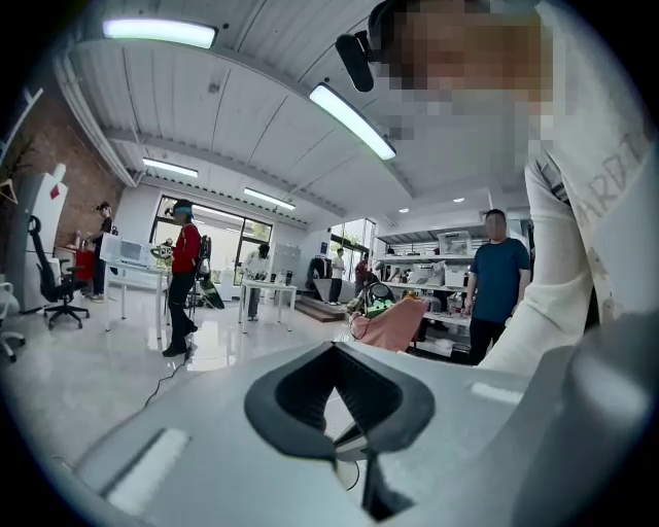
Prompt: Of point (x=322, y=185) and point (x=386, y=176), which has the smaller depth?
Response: point (x=386, y=176)

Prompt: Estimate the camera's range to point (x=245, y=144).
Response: 191 cm

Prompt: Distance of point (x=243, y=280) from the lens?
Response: 232 cm

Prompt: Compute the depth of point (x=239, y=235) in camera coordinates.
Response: 431 cm

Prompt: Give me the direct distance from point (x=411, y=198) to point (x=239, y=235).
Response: 468 cm

